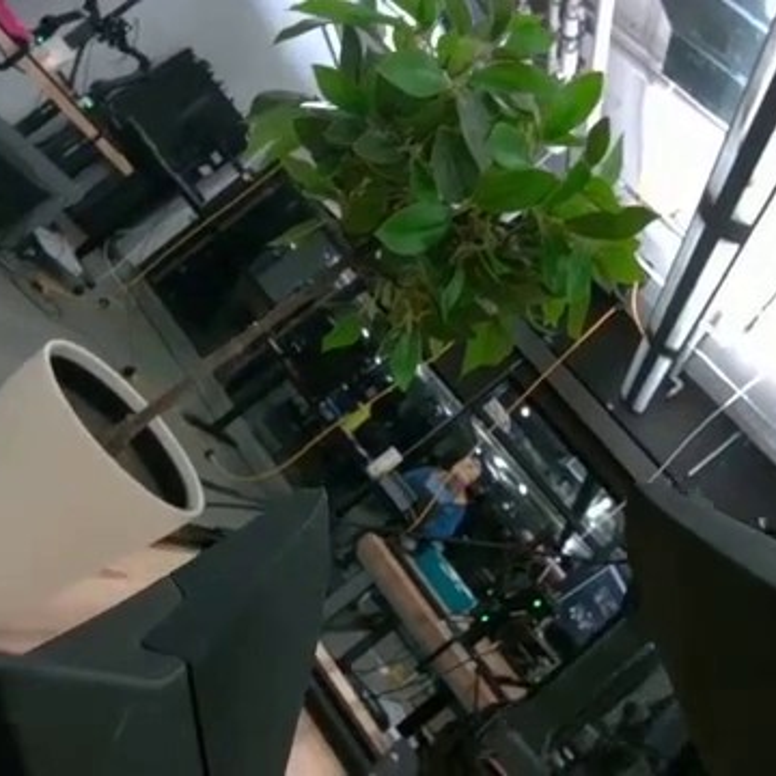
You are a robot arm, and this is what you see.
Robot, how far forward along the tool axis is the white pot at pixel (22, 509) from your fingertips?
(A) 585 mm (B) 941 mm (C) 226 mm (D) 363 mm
C

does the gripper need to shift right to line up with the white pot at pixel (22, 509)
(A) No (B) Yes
A

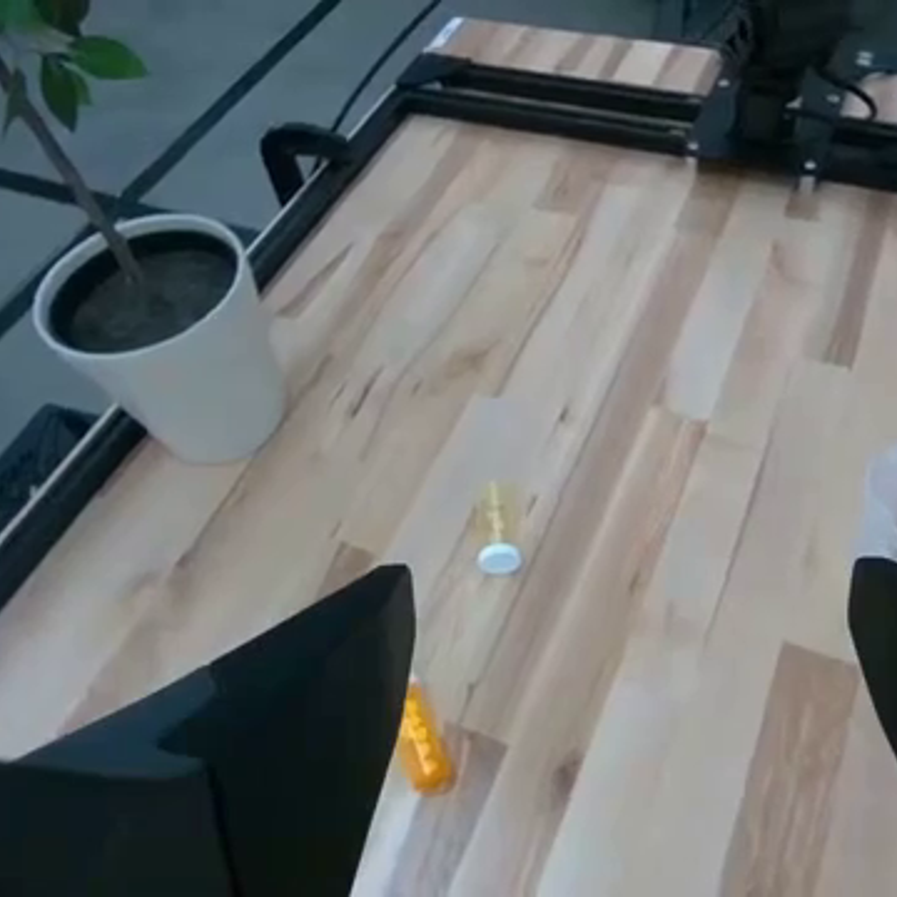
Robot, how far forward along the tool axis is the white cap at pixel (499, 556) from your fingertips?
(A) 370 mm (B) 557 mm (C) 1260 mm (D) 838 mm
A

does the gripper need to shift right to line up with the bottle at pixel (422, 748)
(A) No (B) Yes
A

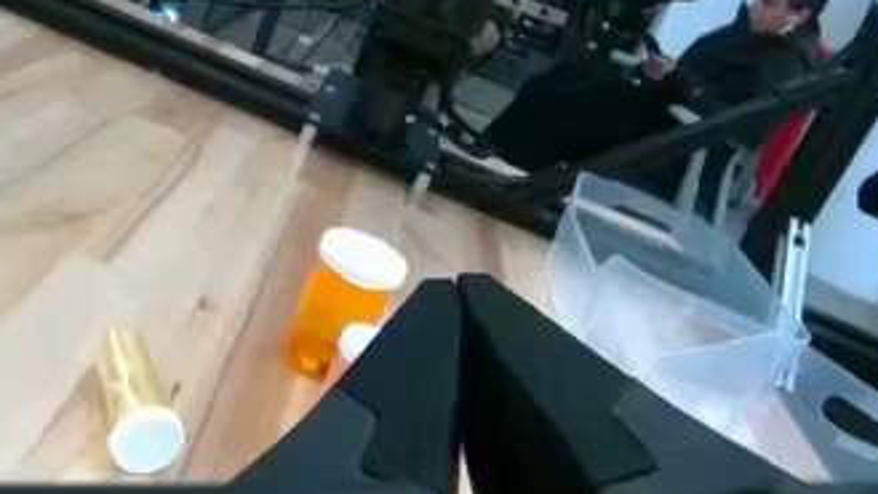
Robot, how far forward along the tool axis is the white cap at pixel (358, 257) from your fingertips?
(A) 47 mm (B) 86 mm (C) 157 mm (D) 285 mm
D

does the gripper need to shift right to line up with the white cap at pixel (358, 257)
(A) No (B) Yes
A

